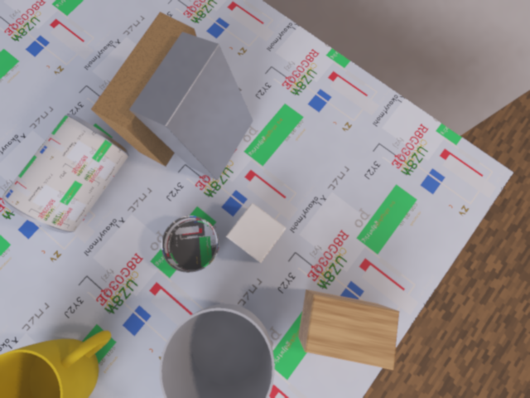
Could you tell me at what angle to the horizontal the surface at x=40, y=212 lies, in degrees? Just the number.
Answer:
33
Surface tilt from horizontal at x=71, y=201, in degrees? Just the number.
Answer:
59
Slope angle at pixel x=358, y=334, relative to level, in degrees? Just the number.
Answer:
0
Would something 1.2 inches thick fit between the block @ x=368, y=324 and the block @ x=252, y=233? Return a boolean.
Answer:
True
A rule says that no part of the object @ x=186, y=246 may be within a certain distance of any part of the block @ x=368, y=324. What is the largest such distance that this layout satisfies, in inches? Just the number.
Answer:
4.1
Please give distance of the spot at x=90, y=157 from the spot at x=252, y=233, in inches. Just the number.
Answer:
7.2
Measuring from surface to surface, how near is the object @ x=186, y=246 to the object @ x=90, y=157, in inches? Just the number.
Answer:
3.3
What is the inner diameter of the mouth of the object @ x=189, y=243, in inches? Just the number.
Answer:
2.3
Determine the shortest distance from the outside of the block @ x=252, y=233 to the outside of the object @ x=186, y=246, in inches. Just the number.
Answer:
0.4
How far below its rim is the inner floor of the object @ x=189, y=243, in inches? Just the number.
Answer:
0.9
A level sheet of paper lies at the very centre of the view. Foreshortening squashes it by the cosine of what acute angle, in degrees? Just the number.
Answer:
11
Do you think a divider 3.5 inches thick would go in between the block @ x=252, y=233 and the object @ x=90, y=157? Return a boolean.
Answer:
True
